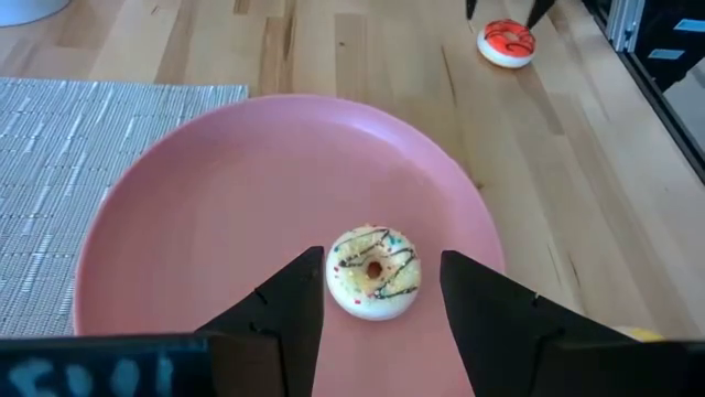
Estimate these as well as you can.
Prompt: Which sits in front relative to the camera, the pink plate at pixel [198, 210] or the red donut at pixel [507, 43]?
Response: the pink plate

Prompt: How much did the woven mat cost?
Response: I can't tell from the photo how much the mat cost.

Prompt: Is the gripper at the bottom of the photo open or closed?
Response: The gripper is open.

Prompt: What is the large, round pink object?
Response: A plate

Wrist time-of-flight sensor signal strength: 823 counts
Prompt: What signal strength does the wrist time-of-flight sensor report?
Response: The sensor reports a signal strength of 823 counts.

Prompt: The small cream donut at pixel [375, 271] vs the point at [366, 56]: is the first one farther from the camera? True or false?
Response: false

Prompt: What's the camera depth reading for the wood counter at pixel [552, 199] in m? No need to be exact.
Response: approximately 0.24 meters

